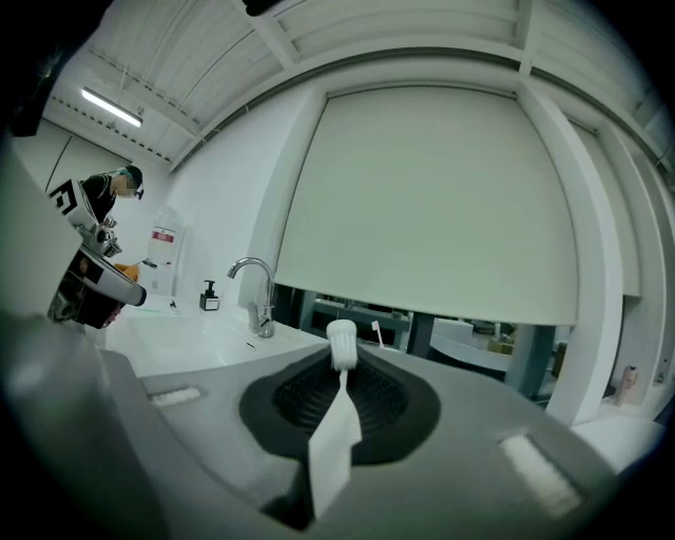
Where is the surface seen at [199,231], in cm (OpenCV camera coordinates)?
(-105.3, -26.9, 95.7)

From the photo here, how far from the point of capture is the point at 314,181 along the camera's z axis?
85.4 cm

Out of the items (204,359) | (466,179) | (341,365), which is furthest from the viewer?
(466,179)

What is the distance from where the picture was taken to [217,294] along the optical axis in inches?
28.53

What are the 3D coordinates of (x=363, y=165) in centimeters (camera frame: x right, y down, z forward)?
(12.4, -54.6, 76.2)

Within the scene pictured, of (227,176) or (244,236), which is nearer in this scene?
(244,236)

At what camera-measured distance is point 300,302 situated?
1099 mm

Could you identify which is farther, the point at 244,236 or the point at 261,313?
the point at 244,236

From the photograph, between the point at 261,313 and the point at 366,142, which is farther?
the point at 366,142

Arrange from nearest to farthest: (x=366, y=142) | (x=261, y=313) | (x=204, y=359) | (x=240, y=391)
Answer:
(x=240, y=391)
(x=204, y=359)
(x=261, y=313)
(x=366, y=142)

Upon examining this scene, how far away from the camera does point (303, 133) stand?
87.9cm

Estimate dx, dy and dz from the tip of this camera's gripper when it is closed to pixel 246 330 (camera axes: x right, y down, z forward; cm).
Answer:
(-33.7, 18.0, 40.7)

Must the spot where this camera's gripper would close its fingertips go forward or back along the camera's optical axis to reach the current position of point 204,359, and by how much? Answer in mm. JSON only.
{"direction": "forward", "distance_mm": 176}

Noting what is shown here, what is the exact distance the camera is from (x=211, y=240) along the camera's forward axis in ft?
2.782

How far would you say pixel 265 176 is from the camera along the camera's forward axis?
75.1 cm

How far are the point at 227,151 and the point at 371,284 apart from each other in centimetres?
170.1

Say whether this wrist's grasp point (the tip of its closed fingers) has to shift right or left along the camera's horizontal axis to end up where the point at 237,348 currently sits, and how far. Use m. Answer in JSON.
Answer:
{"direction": "left", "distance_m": 0.294}

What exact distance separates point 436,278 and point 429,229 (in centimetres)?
20.6

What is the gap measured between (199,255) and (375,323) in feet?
3.877

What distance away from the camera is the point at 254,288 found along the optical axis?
75.1 cm

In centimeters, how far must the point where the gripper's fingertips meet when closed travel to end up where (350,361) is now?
3.1

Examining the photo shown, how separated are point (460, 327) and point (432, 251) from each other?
9.011 ft

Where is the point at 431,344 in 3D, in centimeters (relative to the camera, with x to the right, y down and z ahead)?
(71.5, 60.1, 107.3)

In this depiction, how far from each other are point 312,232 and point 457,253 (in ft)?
2.180

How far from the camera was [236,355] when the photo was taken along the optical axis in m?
0.356

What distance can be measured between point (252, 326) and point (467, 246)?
82.7 cm

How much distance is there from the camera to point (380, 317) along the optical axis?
3.790 feet
